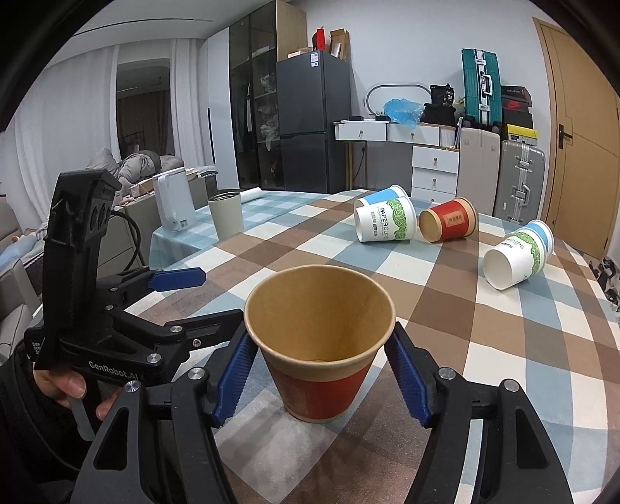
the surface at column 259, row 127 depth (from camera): 115.2 inches.
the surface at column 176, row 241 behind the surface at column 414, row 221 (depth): 14.2 inches.
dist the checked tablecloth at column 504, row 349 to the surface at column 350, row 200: 19.9 inches.
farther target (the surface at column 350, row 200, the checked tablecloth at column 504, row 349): The surface at column 350, row 200.
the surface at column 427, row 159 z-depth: 61.0 inches.
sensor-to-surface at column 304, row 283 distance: 5.6 inches.
